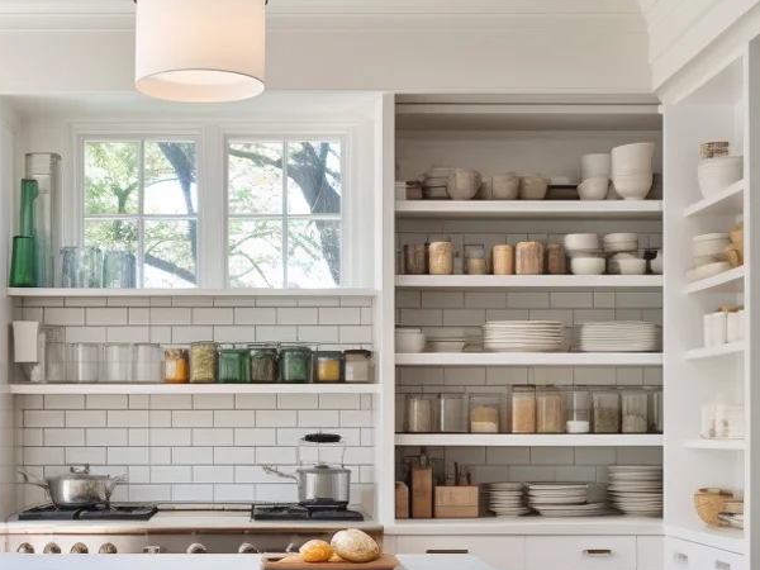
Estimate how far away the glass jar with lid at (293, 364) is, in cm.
557.4
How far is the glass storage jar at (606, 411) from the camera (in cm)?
550.0
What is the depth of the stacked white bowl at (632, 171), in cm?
543.4
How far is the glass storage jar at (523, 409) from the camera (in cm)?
547.3
